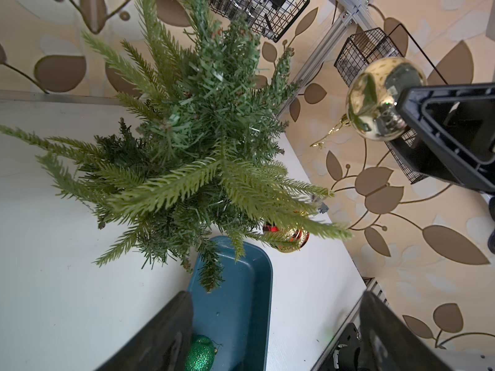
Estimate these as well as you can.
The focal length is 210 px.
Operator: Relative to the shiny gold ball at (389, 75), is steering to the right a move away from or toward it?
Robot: toward
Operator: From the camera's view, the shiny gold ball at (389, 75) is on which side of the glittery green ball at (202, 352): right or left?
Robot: right
